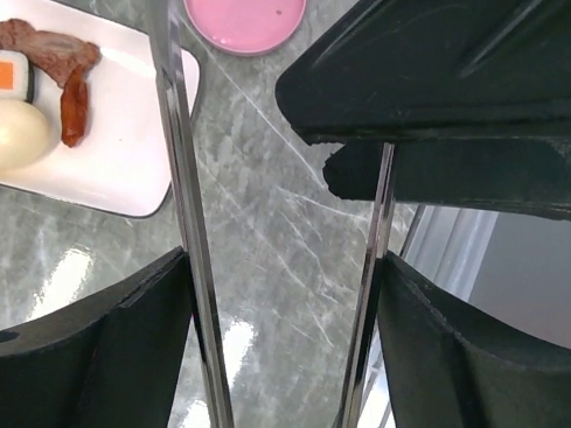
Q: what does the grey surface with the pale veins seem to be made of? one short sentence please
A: it looks like marble or a marble-patterned material.
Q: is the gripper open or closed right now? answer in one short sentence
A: the gripper is open.
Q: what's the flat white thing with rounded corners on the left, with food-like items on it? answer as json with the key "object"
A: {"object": "tray"}
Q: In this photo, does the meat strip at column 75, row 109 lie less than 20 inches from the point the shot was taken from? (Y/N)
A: Y
